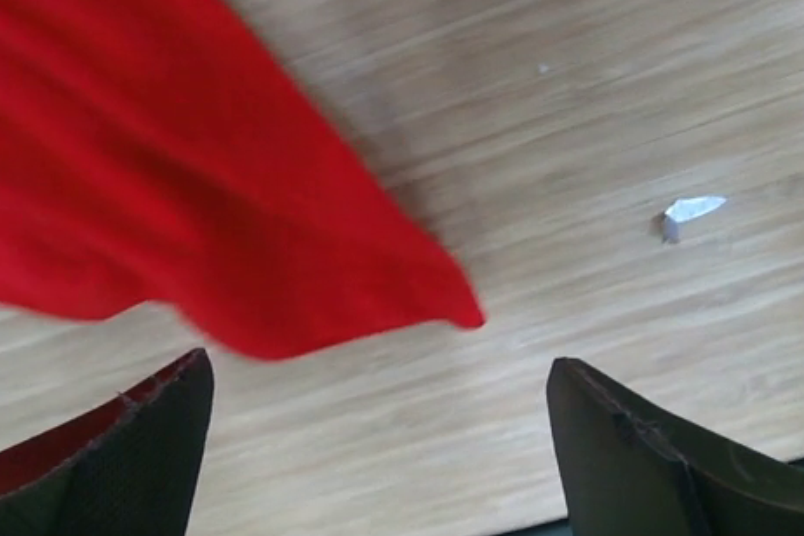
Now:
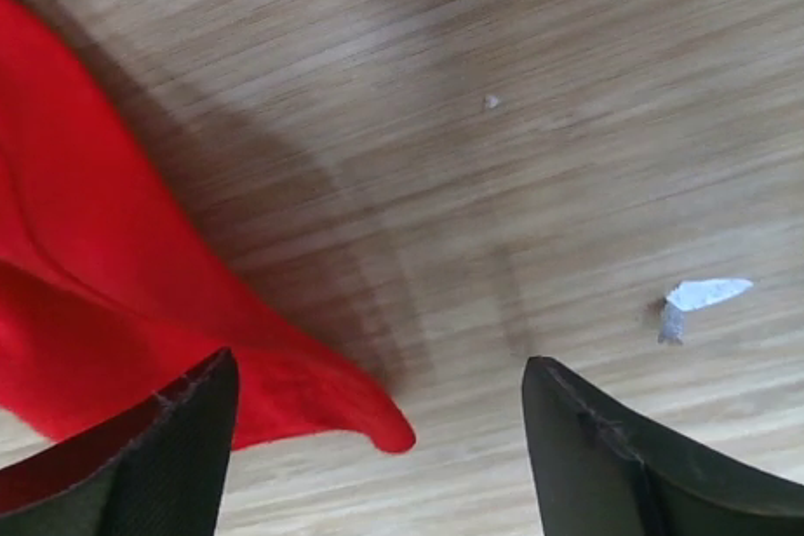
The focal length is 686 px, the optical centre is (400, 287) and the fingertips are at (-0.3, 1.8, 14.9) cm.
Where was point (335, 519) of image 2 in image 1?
[412, 404]
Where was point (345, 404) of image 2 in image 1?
[433, 301]
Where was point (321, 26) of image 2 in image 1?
[423, 15]
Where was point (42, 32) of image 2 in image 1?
[224, 13]
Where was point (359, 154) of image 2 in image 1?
[448, 106]
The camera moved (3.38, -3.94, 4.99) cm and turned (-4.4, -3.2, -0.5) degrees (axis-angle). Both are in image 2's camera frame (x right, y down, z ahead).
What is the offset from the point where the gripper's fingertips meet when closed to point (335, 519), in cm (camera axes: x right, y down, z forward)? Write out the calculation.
In image 1: (412, 404)
Lens distortion: small
With the camera's turn undone = (412, 404) rotated by (4.4, 3.2, 0.5) degrees = (449, 351)
Disparity in y = 351 - 519 = -168 px
Pixels from centre = 351 - 287 = 64 px
Depth = (focal length · move down - pixels from centre · move ahead) / disparity = (686 · (-3.94) - 64 · 4.99) / (-168) = (-2702.84 - 319.36) / (-168) = -3022.2 / (-168) = 18.0 cm
Right of the camera = (x - centre x) · depth / focal length = (335 - 400) · 18.0 / 686 = -1.7 cm
Down from the camera = (y - centre y) · depth / focal length = (519 - 287) · 18.0 / 686 = 6.1 cm
From the fingertips = (right, down, depth) - fingertips = (-1.7, 6.1, 18.0) - (-0.3, 1.8, 14.9) = (-1.4, 4.3, 3.1) cm
Is that point where the fingertips would close? no
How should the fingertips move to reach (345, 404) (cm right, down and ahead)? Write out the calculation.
In image 1: (433, 301)
Lens distortion: small
With the camera's turn undone = (433, 301) rotated by (4.4, 3.2, 0.5) degrees = (472, 249)
Disparity in y = 249 - 404 = -155 px
Pixels from centre = 249 - 287 = -38 px
Depth = (focal length · move down - pixels from centre · move ahead) / disparity = (686 · (-3.94) - (-38) · 4.99) / (-155) = (-2702.84 - (-189.62)) / (-155) = -2513.22 / (-155) = 16.2 cm
Right of the camera = (x - centre x) · depth / focal length = (345 - 400) · 16.2 / 686 = -1.3 cm
Down from the camera = (y - centre y) · depth / focal length = (404 - 287) · 16.2 / 686 = 2.8 cm
From the fingertips = (right, down, depth) - fingertips = (-1.3, 2.8, 16.2) - (-0.3, 1.8, 14.9) = (-1.0, 1.0, 1.3) cm
Is that point where the fingertips would close? maybe
